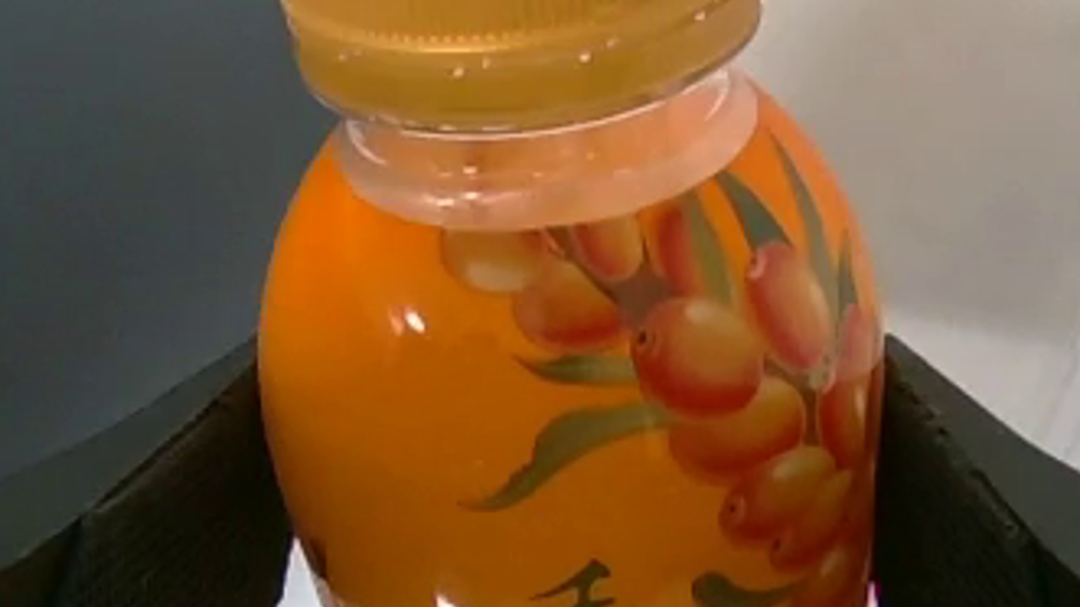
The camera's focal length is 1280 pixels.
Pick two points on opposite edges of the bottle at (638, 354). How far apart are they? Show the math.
Physical size ≈ 5.7 cm
Opposite edges: (259, 354), (882, 354)
Size in pixels = 882 - 259 = 623 px
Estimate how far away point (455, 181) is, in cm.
10.4
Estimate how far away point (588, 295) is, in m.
0.103
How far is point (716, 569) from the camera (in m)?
0.112
